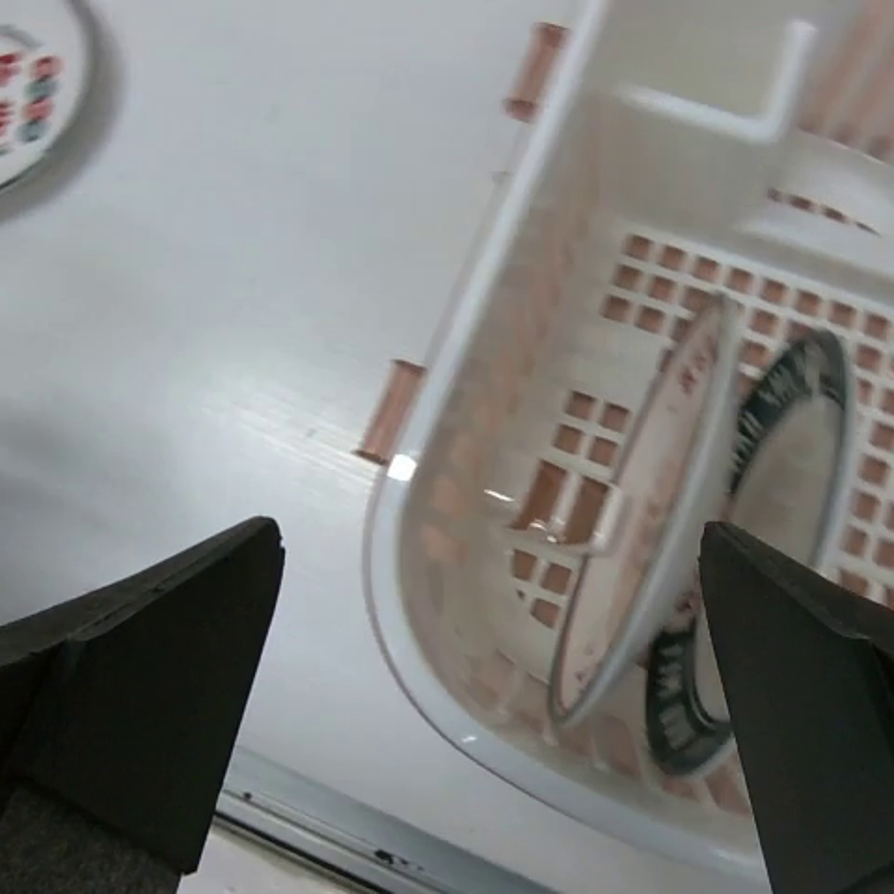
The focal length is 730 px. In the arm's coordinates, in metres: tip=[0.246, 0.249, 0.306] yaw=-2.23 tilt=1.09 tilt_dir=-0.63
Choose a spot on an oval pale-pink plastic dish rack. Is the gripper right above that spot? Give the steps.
Oval pale-pink plastic dish rack: pixel (865, 172)
Going straight down, the gripper lands at: (540, 581)
Error right in the picture ≈ 0.201 m
Error up in the picture ≈ 0.245 m
Picture right, in the arm's axes = (cos(yaw), sin(yaw)) = (cos(-2.23), sin(-2.23)) = (-0.612, -0.790)
Picture up, in the arm's axes = (-sin(yaw), cos(yaw)) = (0.790, -0.612)
Move = error right * picture right + error up * picture up = 0.201 * (-0.612, -0.790) + 0.245 * (0.790, -0.612) = (0.071, -0.309) m
New position = tip + move = (0.246, 0.249) + (0.071, -0.309) = (0.317, -0.060) m
Distance to move = sqrt(0.071^2 + (-0.309)^2) = 0.317 m
Lined up (within 0.02 m)? 0.317 >= 0.02, so no
